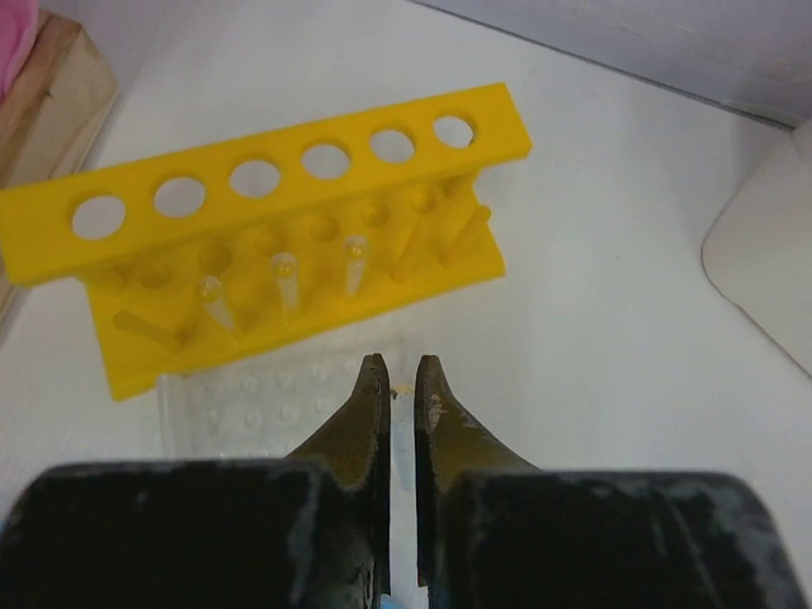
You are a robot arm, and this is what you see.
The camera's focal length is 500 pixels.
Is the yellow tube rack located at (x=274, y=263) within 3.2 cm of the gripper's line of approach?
No.
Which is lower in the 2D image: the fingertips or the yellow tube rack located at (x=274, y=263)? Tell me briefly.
In the 2D image, the fingertips appear lower than the yellow tube rack located at (x=274, y=263).
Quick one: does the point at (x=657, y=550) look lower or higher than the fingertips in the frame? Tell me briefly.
In the frame, the point at (x=657, y=550) appears lower than the fingertips.
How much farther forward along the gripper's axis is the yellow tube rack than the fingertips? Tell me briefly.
Roughly 6.5 cm ahead of the tips.
